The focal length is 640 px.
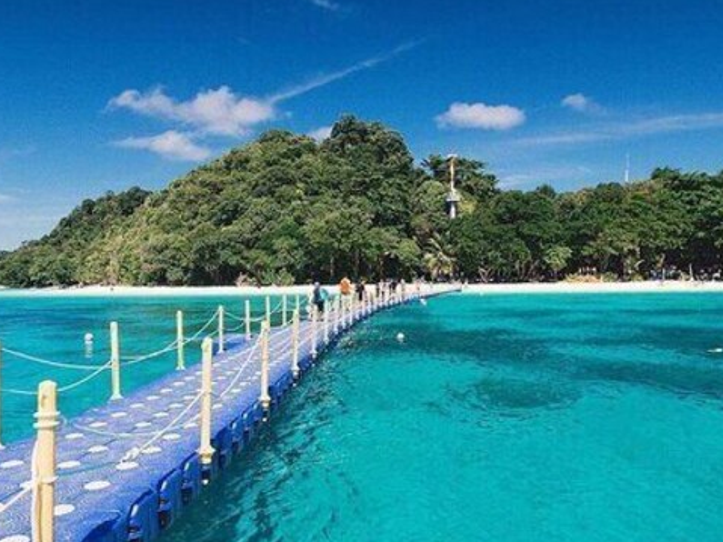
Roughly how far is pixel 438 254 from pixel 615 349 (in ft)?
163

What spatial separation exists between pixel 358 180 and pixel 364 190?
1.71m

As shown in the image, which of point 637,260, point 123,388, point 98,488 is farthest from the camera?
point 637,260

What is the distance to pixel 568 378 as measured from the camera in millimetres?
18927

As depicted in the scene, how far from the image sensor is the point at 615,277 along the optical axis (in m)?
77.7

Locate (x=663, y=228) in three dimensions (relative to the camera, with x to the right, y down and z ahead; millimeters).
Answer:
(33360, -4527, 73146)

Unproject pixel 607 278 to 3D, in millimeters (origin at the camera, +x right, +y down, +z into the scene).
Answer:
(28997, 1044, 77293)

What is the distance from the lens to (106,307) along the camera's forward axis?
2339 inches

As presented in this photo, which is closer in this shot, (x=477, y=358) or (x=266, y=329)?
(x=266, y=329)

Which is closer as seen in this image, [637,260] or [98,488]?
[98,488]

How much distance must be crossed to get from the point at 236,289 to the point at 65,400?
55436 millimetres

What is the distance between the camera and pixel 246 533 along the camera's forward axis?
781cm

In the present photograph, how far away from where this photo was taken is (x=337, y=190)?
77.8 meters

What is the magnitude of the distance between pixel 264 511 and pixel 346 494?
50.4 inches

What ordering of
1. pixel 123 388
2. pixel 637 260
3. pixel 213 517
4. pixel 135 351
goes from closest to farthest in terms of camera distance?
1. pixel 213 517
2. pixel 123 388
3. pixel 135 351
4. pixel 637 260

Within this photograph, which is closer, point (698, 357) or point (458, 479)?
point (458, 479)

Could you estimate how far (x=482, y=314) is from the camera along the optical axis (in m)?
41.9

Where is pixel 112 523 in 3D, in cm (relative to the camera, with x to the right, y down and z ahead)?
(-233, 235, 570)

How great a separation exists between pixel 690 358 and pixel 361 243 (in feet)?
140

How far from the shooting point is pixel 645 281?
75.2 meters

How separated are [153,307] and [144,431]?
4909 centimetres

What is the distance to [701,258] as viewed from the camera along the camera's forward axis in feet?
255

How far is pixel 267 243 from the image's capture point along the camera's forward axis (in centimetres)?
6909
